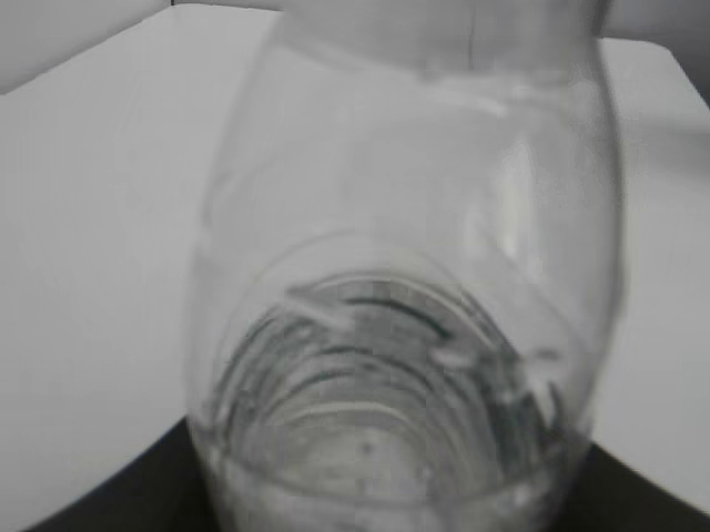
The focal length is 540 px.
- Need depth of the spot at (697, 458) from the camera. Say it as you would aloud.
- Twenty-two centimetres
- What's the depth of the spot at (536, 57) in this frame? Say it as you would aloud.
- Forty-seven centimetres
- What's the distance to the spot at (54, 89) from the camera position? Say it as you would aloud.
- Forty-nine centimetres
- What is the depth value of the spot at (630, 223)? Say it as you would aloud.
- Thirty-five centimetres
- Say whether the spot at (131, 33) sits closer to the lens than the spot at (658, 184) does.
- No
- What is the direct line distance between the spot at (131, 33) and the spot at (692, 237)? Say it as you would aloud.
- Fifty-eight centimetres
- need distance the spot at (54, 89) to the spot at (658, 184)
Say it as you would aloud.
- Fifty centimetres
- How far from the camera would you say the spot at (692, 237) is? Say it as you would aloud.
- Thirty-four centimetres
